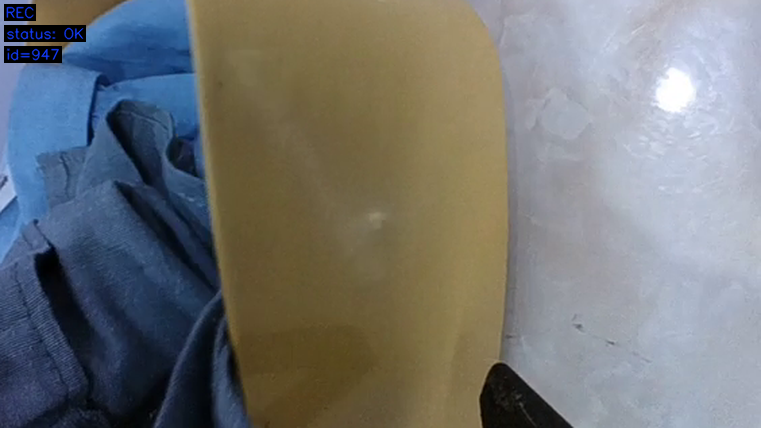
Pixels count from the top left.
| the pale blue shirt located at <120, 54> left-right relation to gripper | Left. |
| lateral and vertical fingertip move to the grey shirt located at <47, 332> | Left 67 mm, up 9 mm. |
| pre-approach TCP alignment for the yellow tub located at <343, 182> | Right 1 mm, up 44 mm. |
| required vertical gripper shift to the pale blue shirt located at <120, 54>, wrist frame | Up 43 mm. |
